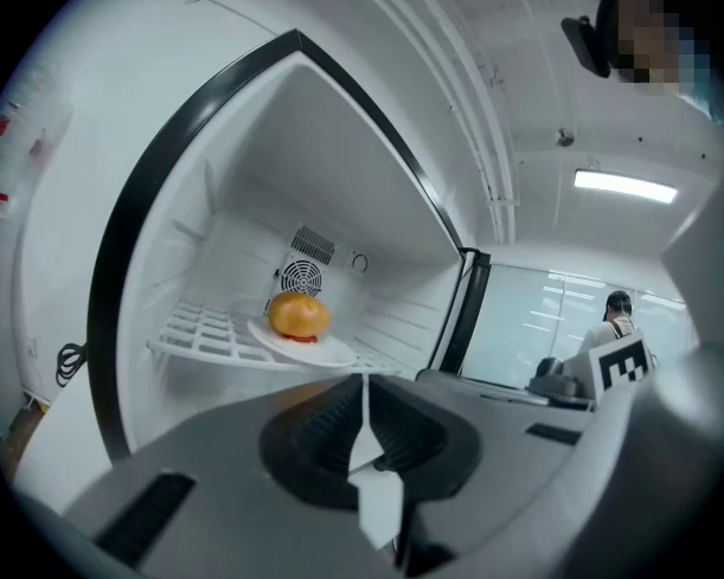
Let me know the depth of pixel x=511, y=295.
7.1 ft

Estimate the real-world distance between pixel x=270, y=379 and pixel x=499, y=261.
10.4 ft

Pixel x=504, y=216 or pixel x=499, y=261: which one is farther away from the camera?
pixel x=499, y=261

For this image, determine the depth of pixel x=270, y=379.
1.0 ft

Pixel x=511, y=295 is how far from pixel x=526, y=256?
2.1 ft

Need depth of pixel x=526, y=256 from the camera.
6.8 ft

Tell me how far into the scene pixel x=463, y=336 sits, measured from the camera.
1.0 ft

